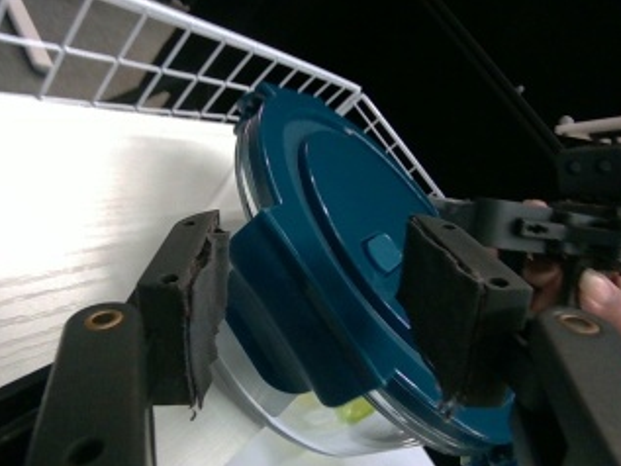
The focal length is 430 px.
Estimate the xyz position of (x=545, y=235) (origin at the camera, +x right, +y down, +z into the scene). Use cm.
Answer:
(11.9, 0.2, 22.6)

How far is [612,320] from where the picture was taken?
249 millimetres

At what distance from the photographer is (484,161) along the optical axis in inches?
43.69

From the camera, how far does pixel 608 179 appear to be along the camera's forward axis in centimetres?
25.5

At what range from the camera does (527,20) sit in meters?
1.054

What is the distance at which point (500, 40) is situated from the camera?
108.7 centimetres

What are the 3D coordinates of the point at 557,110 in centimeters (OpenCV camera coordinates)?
(57.9, -28.9, 105.1)

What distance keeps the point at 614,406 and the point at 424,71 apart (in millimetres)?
1228

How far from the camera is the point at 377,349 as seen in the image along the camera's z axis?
0.339 ft

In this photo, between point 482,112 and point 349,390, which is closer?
point 349,390

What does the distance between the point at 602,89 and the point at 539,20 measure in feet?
0.704

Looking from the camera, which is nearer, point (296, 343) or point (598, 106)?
point (296, 343)

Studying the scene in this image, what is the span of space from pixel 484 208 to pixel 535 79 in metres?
1.012

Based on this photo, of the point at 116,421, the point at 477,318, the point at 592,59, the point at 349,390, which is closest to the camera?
the point at 116,421

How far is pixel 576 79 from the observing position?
102.4 cm

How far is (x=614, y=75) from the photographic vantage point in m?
0.991

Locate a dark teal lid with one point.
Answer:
(330,253)
